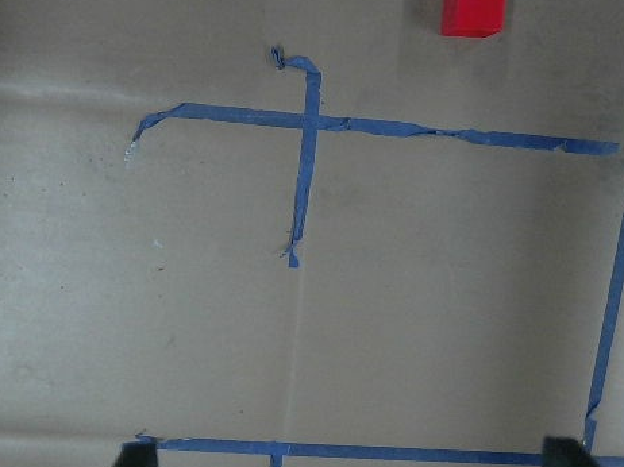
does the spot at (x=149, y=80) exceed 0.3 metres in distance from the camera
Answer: Yes.
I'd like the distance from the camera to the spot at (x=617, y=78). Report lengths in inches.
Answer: 17.3 inches.
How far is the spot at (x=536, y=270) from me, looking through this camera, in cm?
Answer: 46.1 centimetres.
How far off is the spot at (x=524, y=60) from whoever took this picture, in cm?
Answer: 43.1 centimetres.
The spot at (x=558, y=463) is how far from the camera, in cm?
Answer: 13.6 centimetres.
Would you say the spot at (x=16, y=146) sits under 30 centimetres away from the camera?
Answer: No.
